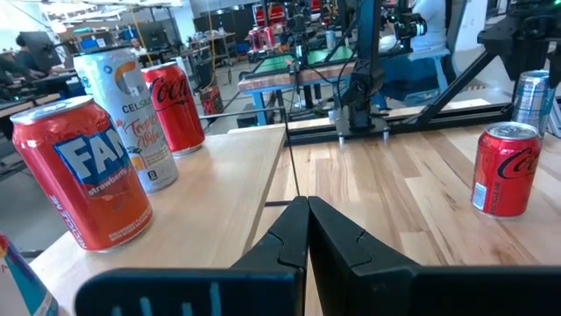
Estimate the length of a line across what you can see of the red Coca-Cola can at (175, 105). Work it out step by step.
Real span ≈ 12.3 cm
Edges: (161, 65), (191, 152)
Apparent span = sqrt((191 - 161)^2 + (152 - 65)^2) = 92 px
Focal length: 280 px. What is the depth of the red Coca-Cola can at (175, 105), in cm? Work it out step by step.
Distance = focal length * real span / apparent span = 280 * 12.3 / 92 = 37.4 cm
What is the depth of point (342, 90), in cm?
69.7
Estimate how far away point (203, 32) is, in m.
5.037
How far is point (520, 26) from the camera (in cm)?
43.5
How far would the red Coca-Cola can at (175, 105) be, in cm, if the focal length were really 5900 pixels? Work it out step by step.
Distance = focal length * real span / apparent span = 5900 * 12.3 / 92 = 788.8 cm
